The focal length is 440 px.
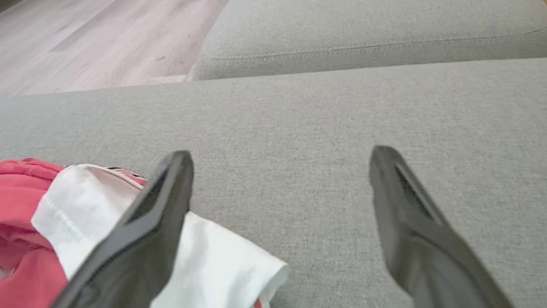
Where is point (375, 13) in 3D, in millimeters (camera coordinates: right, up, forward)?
(151, 208, 638)

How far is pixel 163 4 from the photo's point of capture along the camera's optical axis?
206.9cm

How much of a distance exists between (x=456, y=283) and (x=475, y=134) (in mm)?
295

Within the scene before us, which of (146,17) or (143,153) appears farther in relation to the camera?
(146,17)

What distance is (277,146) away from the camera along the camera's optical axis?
363mm

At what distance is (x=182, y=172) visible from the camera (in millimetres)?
100

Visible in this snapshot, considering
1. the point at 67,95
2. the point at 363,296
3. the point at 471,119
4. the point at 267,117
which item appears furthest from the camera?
the point at 67,95

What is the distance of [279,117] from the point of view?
400mm

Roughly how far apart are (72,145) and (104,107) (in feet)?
0.264

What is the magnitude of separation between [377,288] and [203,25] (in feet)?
5.432

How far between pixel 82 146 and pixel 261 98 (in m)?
0.178

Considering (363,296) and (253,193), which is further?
(253,193)

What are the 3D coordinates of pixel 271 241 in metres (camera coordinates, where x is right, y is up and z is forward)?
(-0.001, -0.056, 0.285)

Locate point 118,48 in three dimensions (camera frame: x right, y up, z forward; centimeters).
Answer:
(-60.5, 41.1, 168.6)

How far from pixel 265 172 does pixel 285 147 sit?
33 millimetres

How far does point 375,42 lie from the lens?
1.985ft

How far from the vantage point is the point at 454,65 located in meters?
0.459

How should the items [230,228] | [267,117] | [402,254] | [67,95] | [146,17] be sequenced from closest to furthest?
[402,254] → [230,228] → [267,117] → [67,95] → [146,17]

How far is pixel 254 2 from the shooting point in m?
0.758

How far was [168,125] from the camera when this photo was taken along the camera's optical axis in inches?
16.76

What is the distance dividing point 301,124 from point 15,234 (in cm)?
22.7

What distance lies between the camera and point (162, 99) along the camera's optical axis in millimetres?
489

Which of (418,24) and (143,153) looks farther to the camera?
(418,24)
